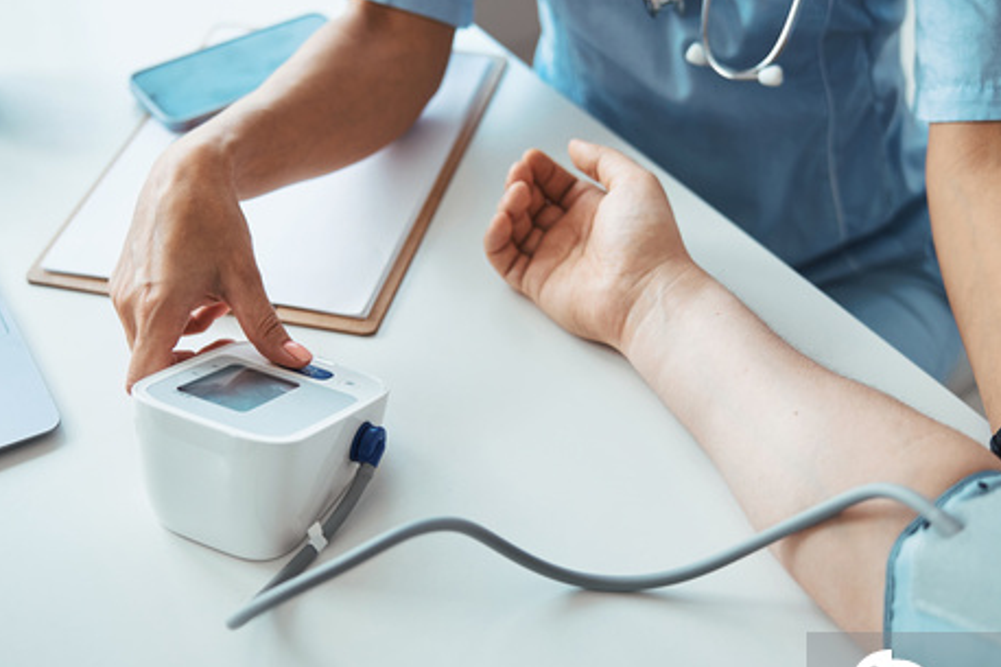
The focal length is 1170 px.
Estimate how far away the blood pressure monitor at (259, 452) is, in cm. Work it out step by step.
Opposite edges: (137, 441), (386, 441)
Actual size across the view: about 13.1 cm
Size in the image = 386 - 137 = 249 px
Distance = focal length * actual size / size in the image = 1170 * 13.1 / 249 = 61.6 cm
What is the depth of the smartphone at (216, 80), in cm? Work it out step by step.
Opposite edges: (130, 87), (326, 20)
Actual size across the view: about 17.1 cm
Size in the image = sqrt((326 - 130)^2 + (87 - 20)^2) = 207 px
Distance = focal length * actual size / size in the image = 1170 * 17.1 / 207 = 96.7 cm
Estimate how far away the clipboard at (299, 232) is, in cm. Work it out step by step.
Opposite edges: (30, 280), (505, 62)
Actual size across the view: about 37.6 cm
Size in the image = sqrt((505 - 30)^2 + (280 - 62)^2) = 523 px
Distance = focal length * actual size / size in the image = 1170 * 37.6 / 523 = 84.1 cm
